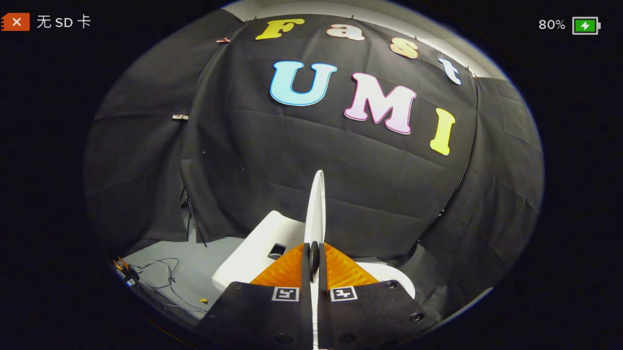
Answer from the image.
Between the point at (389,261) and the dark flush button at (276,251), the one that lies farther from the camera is the point at (389,261).
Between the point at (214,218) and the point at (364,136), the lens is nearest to the point at (364,136).
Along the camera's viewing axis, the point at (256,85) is 703 millimetres out.
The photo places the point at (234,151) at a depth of 858 millimetres.
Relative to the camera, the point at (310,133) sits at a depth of 791 millimetres.
